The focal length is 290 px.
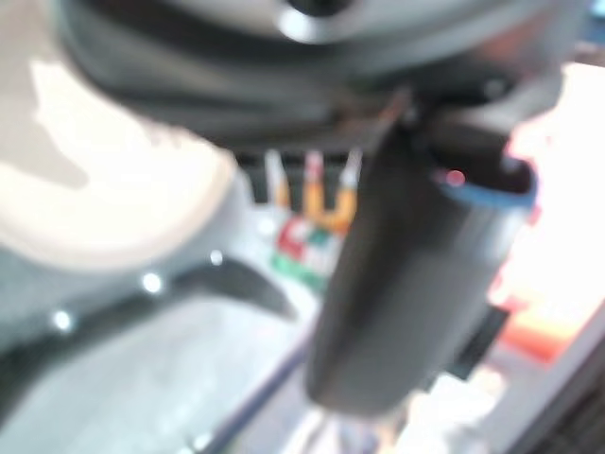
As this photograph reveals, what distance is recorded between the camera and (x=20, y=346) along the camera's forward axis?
0.201 meters

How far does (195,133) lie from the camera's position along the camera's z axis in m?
0.065

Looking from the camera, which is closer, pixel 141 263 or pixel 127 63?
pixel 127 63

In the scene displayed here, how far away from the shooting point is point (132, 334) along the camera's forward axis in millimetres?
279

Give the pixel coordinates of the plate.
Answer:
[105, 198]

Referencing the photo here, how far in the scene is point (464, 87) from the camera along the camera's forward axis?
0.150 feet

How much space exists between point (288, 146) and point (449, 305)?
1.98 inches

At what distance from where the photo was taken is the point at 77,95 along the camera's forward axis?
155 millimetres

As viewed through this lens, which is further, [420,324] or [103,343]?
[103,343]

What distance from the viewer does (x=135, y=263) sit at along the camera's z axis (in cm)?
24.0

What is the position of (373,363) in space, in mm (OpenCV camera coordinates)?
(14, 31, 70)

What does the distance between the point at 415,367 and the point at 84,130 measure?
0.207m

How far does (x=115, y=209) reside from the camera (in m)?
0.205

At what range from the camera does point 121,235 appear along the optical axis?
0.216 metres

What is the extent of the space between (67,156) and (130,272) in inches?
4.40

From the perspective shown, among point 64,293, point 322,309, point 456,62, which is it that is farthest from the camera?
point 64,293

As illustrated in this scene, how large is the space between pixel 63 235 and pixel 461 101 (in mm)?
223

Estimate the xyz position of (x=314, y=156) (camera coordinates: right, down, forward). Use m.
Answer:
(0.000, -0.043, 0.151)
